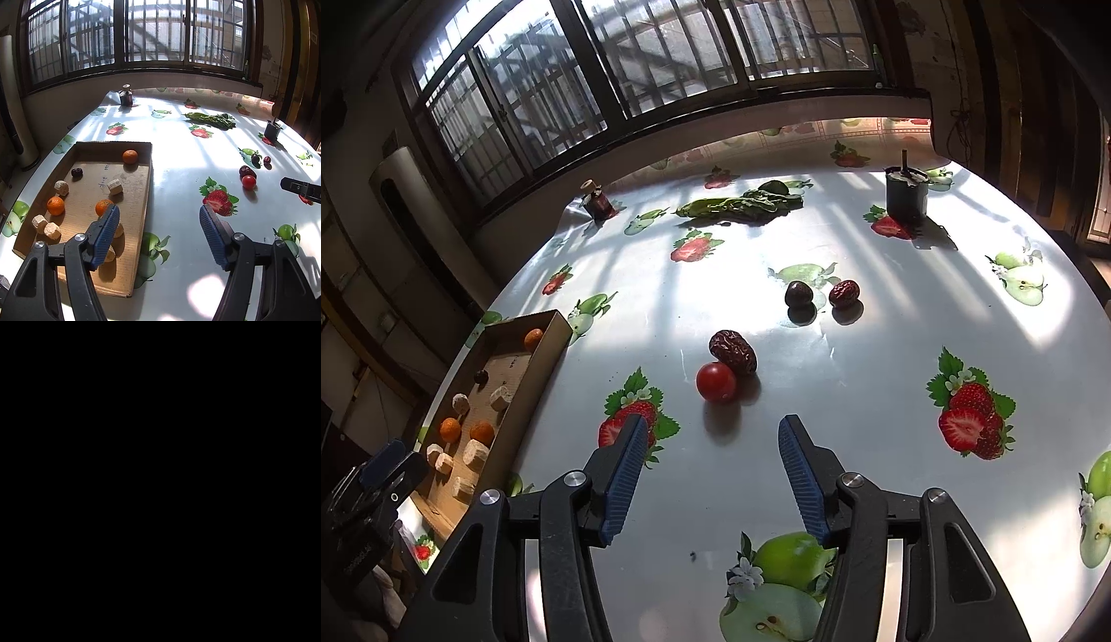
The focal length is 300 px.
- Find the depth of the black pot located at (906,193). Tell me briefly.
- 0.276 meters, roughly.
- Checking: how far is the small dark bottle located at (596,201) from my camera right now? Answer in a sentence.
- It's roughly 0.612 meters from the lens.
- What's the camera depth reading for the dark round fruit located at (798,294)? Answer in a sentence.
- Its depth is about 0.255 meters.
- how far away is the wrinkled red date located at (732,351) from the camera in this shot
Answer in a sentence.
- It's 0.227 meters away.
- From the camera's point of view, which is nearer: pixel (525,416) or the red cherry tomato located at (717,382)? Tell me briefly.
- The red cherry tomato located at (717,382).
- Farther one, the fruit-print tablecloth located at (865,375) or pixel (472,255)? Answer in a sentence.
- Pixel (472,255), it's more distant.
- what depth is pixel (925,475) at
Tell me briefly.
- 0.140 meters or so.
